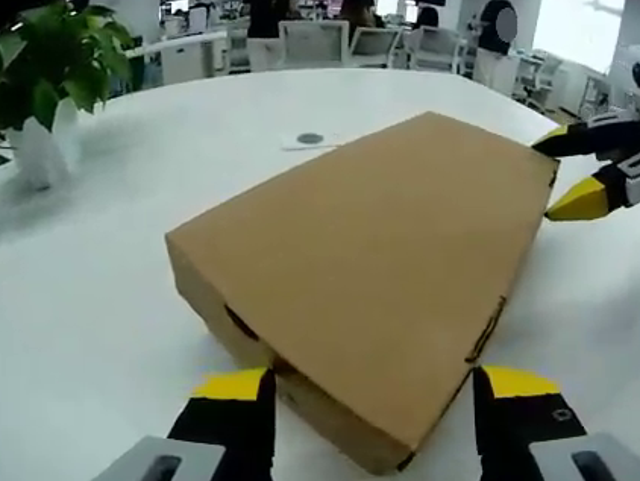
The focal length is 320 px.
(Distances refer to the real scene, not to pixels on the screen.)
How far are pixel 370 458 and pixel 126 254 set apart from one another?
0.286 m

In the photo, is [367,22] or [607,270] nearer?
[607,270]

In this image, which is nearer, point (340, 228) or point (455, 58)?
point (340, 228)

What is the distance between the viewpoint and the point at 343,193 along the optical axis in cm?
17.6

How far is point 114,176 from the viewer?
1.330 feet

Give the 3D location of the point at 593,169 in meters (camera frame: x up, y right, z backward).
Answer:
(0.137, 0.520, -0.439)

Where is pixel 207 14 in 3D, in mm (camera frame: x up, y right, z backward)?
(3643, -2069, -4125)

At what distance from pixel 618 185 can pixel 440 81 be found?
89.4 centimetres

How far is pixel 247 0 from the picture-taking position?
206.7 cm

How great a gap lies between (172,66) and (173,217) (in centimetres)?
287.8

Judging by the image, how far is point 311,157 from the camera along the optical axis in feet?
1.401

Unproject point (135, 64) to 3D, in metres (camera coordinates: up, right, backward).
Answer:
(2.345, -2.700, -3.443)

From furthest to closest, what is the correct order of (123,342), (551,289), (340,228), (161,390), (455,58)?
(455,58) > (551,289) > (123,342) > (161,390) > (340,228)

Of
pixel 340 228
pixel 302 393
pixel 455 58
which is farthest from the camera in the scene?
pixel 455 58

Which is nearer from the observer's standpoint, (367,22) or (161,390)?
(161,390)

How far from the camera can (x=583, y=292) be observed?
0.746ft

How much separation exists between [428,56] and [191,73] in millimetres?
2298

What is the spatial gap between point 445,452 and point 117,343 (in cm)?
24.2

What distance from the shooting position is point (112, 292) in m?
0.245

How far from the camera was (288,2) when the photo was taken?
2.124 m

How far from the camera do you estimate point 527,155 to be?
0.239m

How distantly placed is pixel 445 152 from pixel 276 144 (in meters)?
0.285

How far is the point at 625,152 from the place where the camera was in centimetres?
18.2
